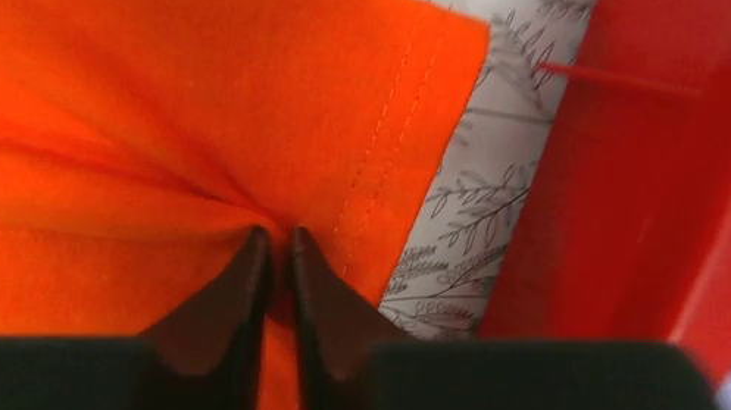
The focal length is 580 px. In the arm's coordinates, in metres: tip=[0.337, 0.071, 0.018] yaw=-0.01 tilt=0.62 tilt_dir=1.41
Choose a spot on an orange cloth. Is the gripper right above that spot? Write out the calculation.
Orange cloth: pixel (75, 83)
Where the gripper would land: (279, 240)
Gap right in the image ≈ -0.047 m
Gap up in the image ≈ 0.042 m
Image right, in the arm's axes = (cos(yaw), sin(yaw)) = (cos(-0.01), sin(-0.01)) = (1.000, -0.010)
Image up, in the arm's axes = (-sin(yaw), cos(yaw)) = (0.010, 1.000)
Move = gap right × image right + gap up × image up = -0.047 × (1.000, -0.010) + 0.042 × (0.010, 1.000) = (-0.047, 0.042) m
New position = tip + move = (0.337, 0.071) + (-0.047, 0.042) = (0.290, 0.113) m
Distance to move = √((-0.047)² + 0.042²) = 0.063 m
Lined up (within 0.02 m)? 0.063 ≥ 0.02, so no
